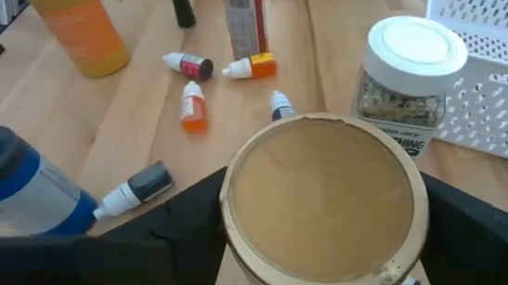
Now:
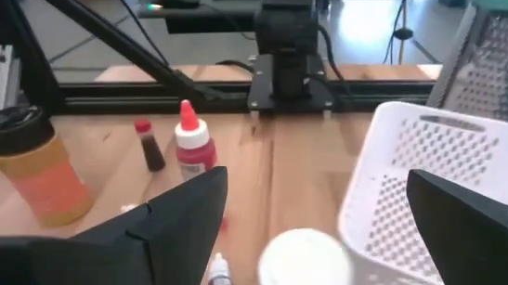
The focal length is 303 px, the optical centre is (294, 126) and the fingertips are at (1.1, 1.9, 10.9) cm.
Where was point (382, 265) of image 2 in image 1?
[491, 61]
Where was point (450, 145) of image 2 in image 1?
out of view
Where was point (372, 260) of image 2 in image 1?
[481, 58]
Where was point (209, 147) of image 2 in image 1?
out of view
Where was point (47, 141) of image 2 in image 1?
out of view
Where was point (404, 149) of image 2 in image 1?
out of view
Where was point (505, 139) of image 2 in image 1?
out of view
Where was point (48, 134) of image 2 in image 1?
out of view
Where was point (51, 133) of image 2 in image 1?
out of view
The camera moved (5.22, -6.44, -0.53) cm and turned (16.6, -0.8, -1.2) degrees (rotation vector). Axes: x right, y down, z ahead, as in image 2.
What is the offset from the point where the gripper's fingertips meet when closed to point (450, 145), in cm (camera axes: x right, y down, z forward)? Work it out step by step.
In image 1: out of view, so can't triangulate
Depth by eye ≈ 31.6 cm
Right of the camera = (x - centre x) * depth / focal length = (450 - 294) * 31.6 / 303 = 16.3 cm
Down from the camera = (y - centre y) * depth / focal length = (145 - 126) * 31.6 / 303 = 2.0 cm
From the fingertips = (right, down, depth) - fingertips = (16.3, 2.0, 31.6) - (1.1, 1.9, 10.9) = (15.2, 0.1, 20.7) cm
Between the fingers? no
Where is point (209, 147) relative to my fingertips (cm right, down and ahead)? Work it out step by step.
In image 1: out of view, so can't triangulate
Depth by eye ≈ 26.9 cm
Right of the camera = (x - centre x) * depth / focal length = (209 - 294) * 26.9 / 303 = -7.5 cm
Down from the camera = (y - centre y) * depth / focal length = (147 - 126) * 26.9 / 303 = 1.9 cm
From the fingertips = (right, down, depth) - fingertips = (-7.5, 1.9, 26.9) - (1.1, 1.9, 10.9) = (-8.6, 0.0, 16.0) cm
Between the fingers? no
